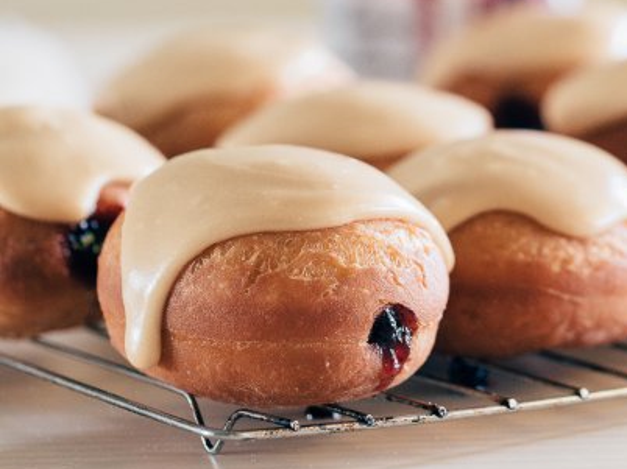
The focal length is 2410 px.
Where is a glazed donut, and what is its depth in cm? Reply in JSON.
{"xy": [273, 276], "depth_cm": 49.4}
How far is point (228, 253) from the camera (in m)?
0.498
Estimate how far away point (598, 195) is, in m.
0.547
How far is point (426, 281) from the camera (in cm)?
51.1
